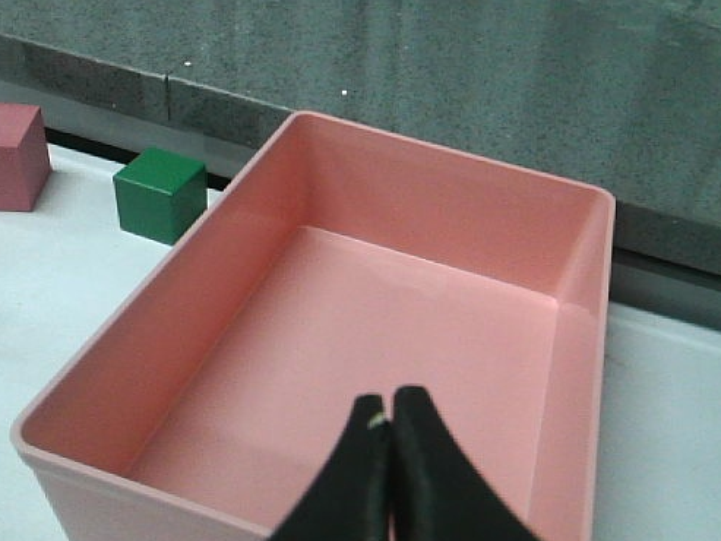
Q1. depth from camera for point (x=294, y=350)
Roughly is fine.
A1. around 19 in

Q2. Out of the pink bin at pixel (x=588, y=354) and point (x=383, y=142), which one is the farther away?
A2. point (x=383, y=142)

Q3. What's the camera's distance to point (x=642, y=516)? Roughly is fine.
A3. around 17 in

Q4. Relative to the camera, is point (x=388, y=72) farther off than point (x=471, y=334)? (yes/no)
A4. yes

